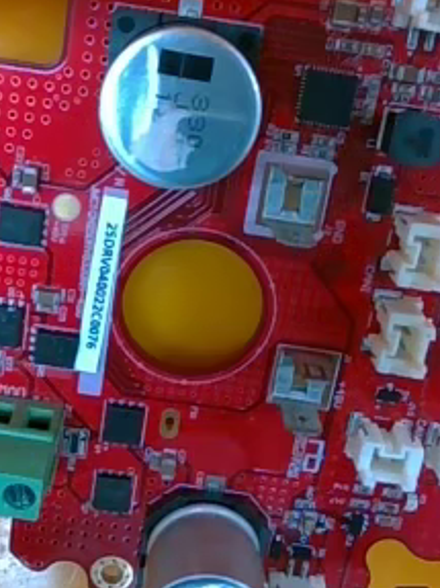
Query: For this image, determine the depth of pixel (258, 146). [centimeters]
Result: 9.7 centimeters.
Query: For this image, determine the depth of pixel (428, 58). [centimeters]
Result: 9.5 centimeters.
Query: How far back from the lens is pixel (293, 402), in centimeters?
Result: 10.9 centimeters.
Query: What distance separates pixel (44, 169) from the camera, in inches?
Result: 3.8 inches.
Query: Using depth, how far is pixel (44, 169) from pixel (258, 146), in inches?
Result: 1.0 inches.
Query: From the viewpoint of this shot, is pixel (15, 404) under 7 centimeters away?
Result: No.
